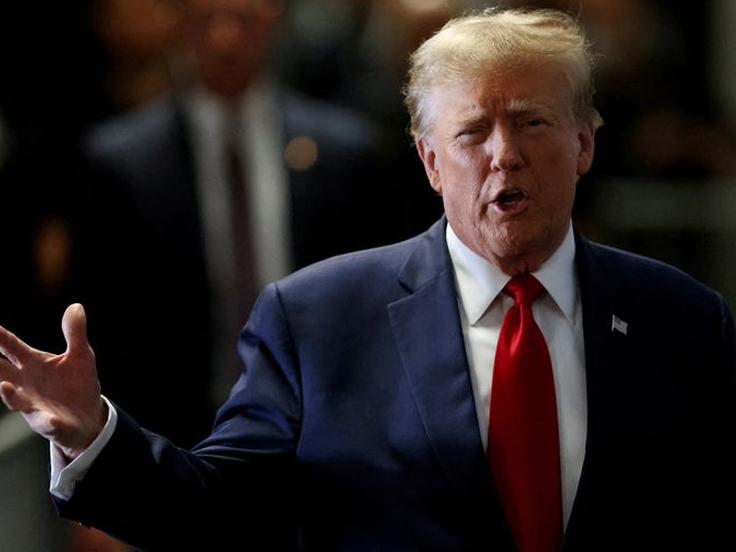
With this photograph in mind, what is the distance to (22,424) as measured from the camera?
774 cm

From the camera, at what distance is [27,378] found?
5.23 meters

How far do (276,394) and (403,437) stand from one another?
0.95 ft

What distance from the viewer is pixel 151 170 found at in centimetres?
893

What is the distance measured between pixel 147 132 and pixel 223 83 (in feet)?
0.78

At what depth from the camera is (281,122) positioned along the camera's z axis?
29.8ft

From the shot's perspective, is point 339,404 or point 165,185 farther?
point 165,185

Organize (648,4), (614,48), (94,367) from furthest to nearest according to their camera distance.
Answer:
(648,4) > (614,48) > (94,367)

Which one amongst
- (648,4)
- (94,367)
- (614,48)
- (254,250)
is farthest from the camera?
(648,4)

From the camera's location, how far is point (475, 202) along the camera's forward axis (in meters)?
5.62

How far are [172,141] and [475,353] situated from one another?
11.3 feet

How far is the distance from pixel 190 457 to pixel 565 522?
59 cm

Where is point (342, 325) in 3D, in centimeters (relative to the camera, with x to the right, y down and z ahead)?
(-4, 8, 577)

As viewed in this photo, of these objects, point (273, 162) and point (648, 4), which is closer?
point (273, 162)

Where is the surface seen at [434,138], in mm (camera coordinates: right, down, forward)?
(109, -226, 5769)

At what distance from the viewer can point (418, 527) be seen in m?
5.46

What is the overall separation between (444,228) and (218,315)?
9.20 ft

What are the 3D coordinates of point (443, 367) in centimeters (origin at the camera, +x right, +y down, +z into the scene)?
(12, 15, 557)

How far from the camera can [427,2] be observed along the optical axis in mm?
9618

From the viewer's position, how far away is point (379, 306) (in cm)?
580

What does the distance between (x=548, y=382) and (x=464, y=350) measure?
0.49 ft

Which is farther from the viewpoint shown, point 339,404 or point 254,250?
point 254,250

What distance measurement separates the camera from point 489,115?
557cm
